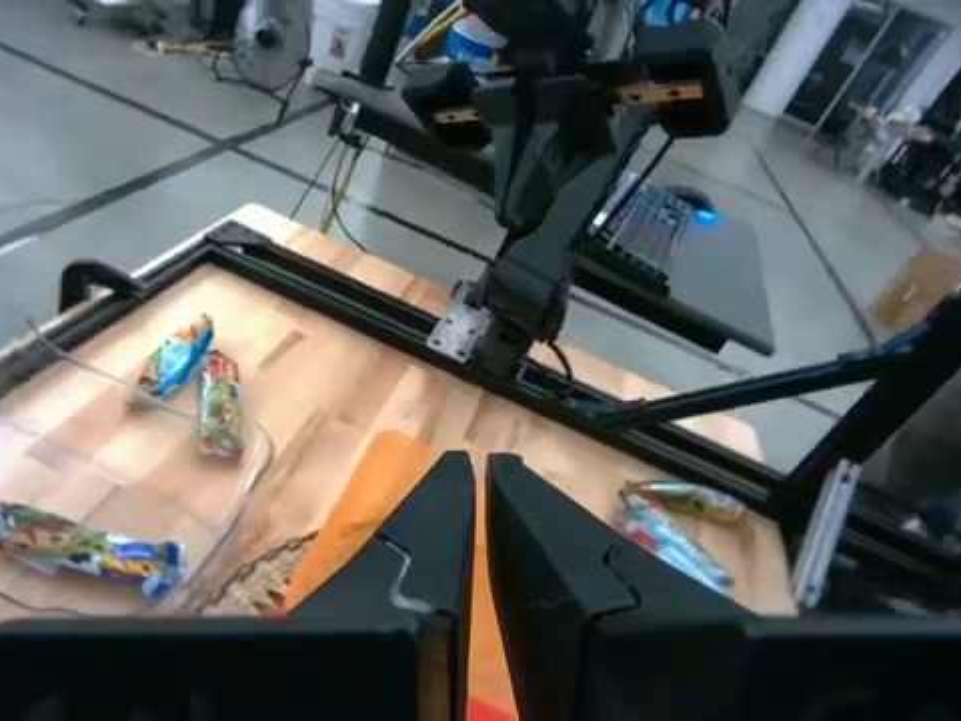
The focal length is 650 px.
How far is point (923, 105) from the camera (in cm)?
456.6
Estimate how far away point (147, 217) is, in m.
2.426
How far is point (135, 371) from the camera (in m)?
0.595
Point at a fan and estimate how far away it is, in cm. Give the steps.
Location: (269, 67)
Endpoints: (233, 46), (309, 46)
Size in the image = 309 - 233 = 76 px
Actual size ≈ 42.1 cm
Depth = focal length · actual size / size in the image = 650 · 42.1 / 76 = 360.1 cm
